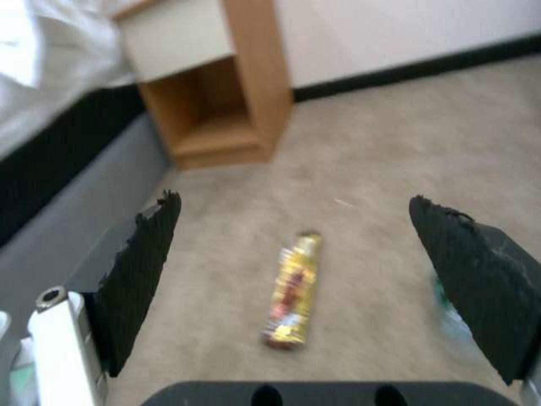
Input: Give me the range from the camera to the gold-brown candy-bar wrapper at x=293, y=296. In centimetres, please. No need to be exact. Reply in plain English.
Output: The camera is separated from the gold-brown candy-bar wrapper at x=293, y=296 by 54 cm.
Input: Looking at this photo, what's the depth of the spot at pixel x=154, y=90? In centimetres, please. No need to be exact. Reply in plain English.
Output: In camera coordinates, the spot at pixel x=154, y=90 has a depth of 95 cm.
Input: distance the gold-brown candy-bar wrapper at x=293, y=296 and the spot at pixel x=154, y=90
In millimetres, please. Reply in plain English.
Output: The distance from the gold-brown candy-bar wrapper at x=293, y=296 to the spot at pixel x=154, y=90 is 746 mm.
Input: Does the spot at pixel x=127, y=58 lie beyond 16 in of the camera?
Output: yes
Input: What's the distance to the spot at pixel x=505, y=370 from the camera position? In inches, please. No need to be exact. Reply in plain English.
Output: The range from the camera to the spot at pixel x=505, y=370 is 3 in.
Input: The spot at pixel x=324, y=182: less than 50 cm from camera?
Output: no
